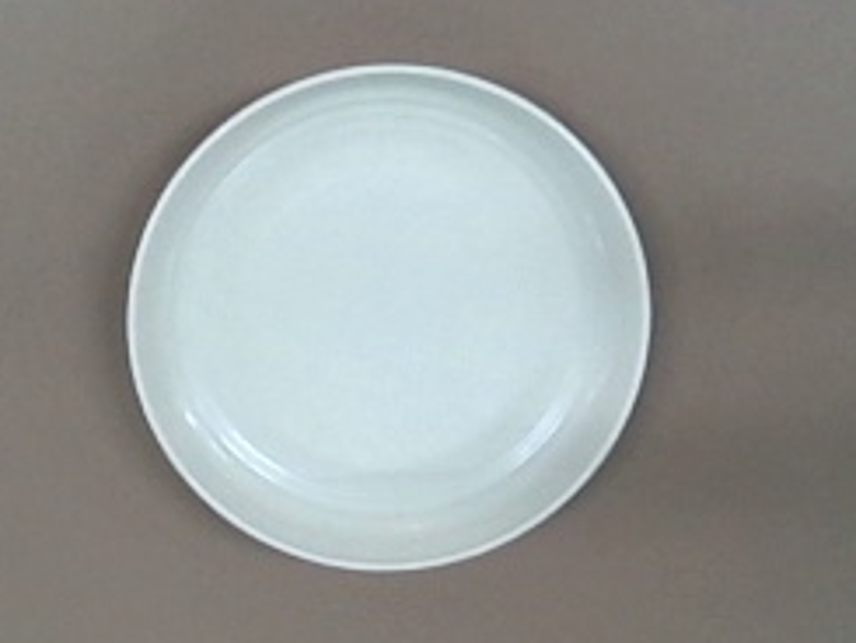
**0.1 m of clearance, enough for the beige plate near (x=393, y=312)? True or false?**
False

